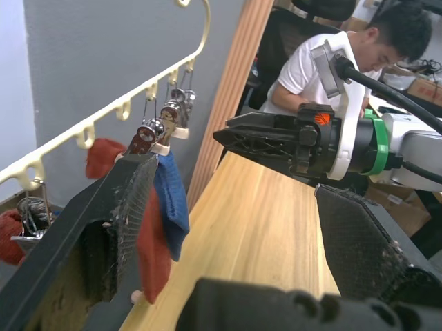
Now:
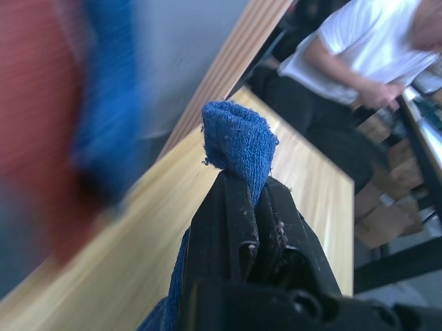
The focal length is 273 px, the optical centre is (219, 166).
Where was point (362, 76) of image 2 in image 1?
[331, 101]
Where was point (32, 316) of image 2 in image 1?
out of view
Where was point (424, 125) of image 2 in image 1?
hidden
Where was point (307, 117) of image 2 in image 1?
hidden
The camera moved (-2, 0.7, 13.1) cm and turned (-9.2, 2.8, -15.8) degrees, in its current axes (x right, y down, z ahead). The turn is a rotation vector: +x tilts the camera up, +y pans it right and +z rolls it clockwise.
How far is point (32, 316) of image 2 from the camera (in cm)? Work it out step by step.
Same point in image 1: out of view, so can't triangulate
Depth ≈ 16.9 cm
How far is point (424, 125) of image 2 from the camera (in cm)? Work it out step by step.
Same point in image 1: hidden, so can't triangulate
Depth ≈ 91.5 cm
